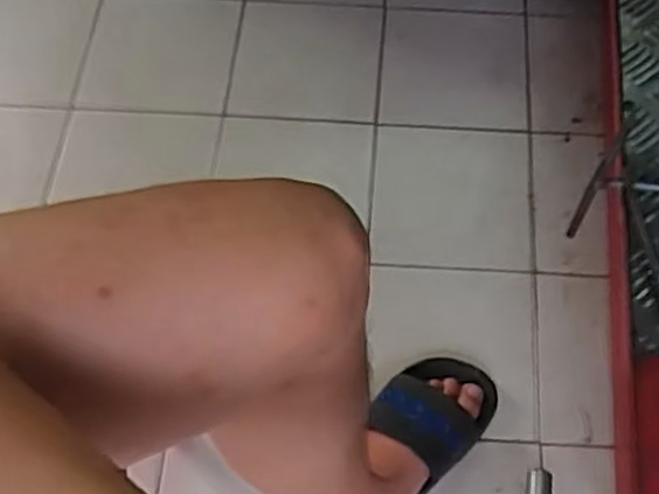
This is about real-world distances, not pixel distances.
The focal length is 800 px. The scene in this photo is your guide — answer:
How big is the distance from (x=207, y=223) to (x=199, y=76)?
77.3 centimetres

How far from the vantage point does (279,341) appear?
380 mm

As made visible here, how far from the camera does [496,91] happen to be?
1.078 meters

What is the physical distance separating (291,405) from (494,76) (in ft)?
2.496

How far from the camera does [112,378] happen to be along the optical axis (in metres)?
0.370

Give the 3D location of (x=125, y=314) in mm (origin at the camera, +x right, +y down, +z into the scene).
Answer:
(-89, 30, 364)

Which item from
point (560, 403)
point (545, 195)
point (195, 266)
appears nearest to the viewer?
point (195, 266)

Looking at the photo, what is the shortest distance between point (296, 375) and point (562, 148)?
708 mm

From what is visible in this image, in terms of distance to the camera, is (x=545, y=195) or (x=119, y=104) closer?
(x=545, y=195)

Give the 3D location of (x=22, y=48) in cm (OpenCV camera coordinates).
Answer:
(-41.7, -27.3, 112.9)

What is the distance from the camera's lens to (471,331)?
0.899m

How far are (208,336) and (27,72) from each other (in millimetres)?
865

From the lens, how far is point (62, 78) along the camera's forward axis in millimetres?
1109

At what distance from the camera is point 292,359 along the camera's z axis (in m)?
0.394

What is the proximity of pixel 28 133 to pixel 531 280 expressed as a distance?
68.5 centimetres

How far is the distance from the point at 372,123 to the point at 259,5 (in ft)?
0.846

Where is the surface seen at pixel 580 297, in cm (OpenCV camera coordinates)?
(29.6, 5.9, 92.5)

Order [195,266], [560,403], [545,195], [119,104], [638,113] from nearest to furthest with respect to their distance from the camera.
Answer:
1. [195,266]
2. [638,113]
3. [560,403]
4. [545,195]
5. [119,104]

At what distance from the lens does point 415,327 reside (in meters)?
0.903

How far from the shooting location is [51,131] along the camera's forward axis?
1095 mm

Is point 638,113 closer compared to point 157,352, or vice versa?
point 157,352

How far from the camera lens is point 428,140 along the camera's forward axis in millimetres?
1046

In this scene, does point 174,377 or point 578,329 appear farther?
point 578,329
